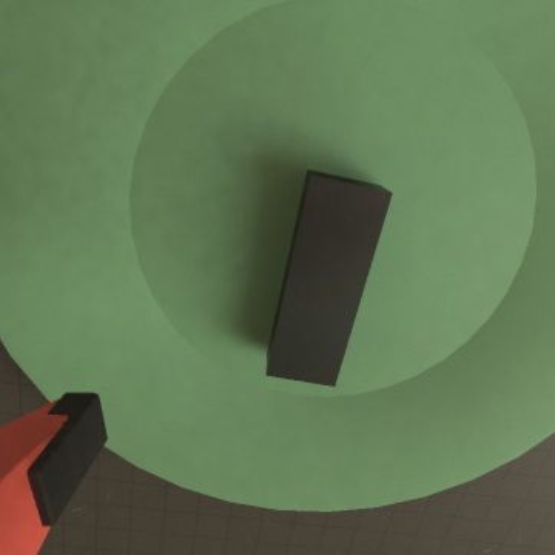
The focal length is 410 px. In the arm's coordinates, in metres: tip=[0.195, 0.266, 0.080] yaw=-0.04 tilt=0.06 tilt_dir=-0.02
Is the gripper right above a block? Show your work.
Block: at (326, 276)
Spot straight below the gripper: (323, 318)
Gap right in the image ≈ -0.001 m
Gap up in the image ≈ 0.015 m
Image right, in the arm's axes = (cos(yaw), sin(yaw)) = (cos(-0.04), sin(-0.04)) = (0.999, -0.040)
Image up, in the arm's axes = (-sin(yaw), cos(yaw)) = (0.040, 0.999)
Move = gap right * image right + gap up * image up = -0.001 * (0.999, -0.040) + 0.015 * (0.040, 0.999) = (0.000, 0.015) m
New position = tip + move = (0.195, 0.266) + (0.000, 0.015) = (0.195, 0.281) m
Length of the move = sqrt(0.000^2 + 0.015^2) = 0.015 m
Lined up (within 0.02 m)? 0.015 < 0.02, so yes
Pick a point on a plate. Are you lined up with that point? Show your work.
Plate: at (195, 187)
Spot straight below the gripper: (323, 318)
Gap right in the image ≈ -0.044 m
Gap up in the image ≈ 0.041 m
Image right, in the arm's axes = (cos(yaw), sin(yaw)) = (cos(-0.04), sin(-0.04)) = (0.999, -0.040)
Image up, in the arm's axes = (-sin(yaw), cos(yaw)) = (0.040, 0.999)
Move = gap right * image right + gap up * image up = -0.044 * (0.999, -0.040) + 0.041 * (0.040, 0.999) = (-0.042, 0.043) m
New position = tip + move = (0.195, 0.266) + (-0.042, 0.043) = (0.153, 0.309) m
Length of the move = sqrt((-0.042)^2 + 0.043^2) = 0.060 m
Lined up (within 0.02 m)? 0.060 >= 0.02, so no
